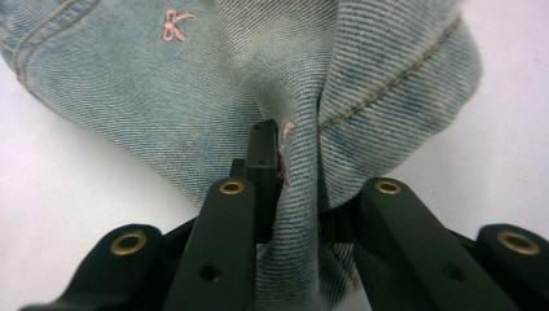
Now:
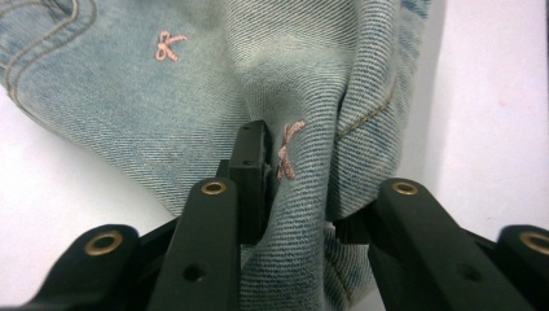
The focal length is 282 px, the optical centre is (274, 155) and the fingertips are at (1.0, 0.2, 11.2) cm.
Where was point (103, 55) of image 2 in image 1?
[111, 37]
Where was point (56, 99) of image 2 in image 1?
[66, 84]
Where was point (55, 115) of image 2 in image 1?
[66, 102]
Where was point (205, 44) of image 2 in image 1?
[213, 22]
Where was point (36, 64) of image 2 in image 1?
[44, 47]
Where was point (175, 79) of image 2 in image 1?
[185, 62]
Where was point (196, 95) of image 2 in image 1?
[207, 79]
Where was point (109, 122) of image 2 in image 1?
[121, 109]
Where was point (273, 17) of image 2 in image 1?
out of view
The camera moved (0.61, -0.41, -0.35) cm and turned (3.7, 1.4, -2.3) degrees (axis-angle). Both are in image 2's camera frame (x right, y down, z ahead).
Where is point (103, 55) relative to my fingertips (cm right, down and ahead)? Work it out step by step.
In image 1: (111, 37)
Lens distortion: small
Corrected for the turn = (111, 37) rotated by (-3.7, -1.4, 2.3) degrees = (110, 50)
Disparity in x = 110 - 103 = 7 px, too small to triangulate
Depth ≈ 14.2 cm
Right of the camera = (x - centre x) · depth / focal length = (103 - 274) · 14.2 / 282 = -8.6 cm
Down from the camera = (y - centre y) · depth / focal length = (55 - 155) · 14.2 / 282 = -5.0 cm
Offset = (right, down, depth) - fingertips = (-8.6, -5.0, 14.2) - (1.0, 0.2, 11.2) = (-9.6, -5.2, 3.0) cm
Between the fingers? no
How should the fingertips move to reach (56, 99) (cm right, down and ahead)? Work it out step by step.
In image 1: (66, 84)
Lens distortion: small
Corrected for the turn = (66, 84) rotated by (-3.7, -1.4, 2.3) degrees = (61, 94)
Disparity in x = 61 - 56 = 5 px, too small to triangulate
Depth ≈ 12.2 cm
Right of the camera ≈ -9.6 cm
Down from the camera ≈ -2.5 cm
Offset = (right, down, depth) - fingertips = (-9.6, -2.5, 12.2) - (1.0, 0.2, 11.2) = (-10.6, -2.7, 1.0) cm
Between the fingers? no
